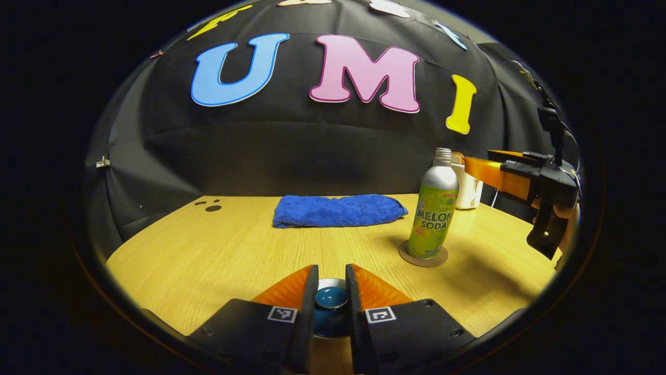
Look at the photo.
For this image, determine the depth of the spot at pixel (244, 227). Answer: 34 centimetres, roughly.
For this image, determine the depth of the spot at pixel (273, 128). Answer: 43 centimetres, roughly.
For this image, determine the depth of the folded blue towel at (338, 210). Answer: 41 centimetres, roughly.
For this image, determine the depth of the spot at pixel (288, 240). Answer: 30 centimetres, roughly.
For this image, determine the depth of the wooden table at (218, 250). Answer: 24 centimetres, roughly.
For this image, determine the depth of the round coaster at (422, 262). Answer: 22 centimetres, roughly.
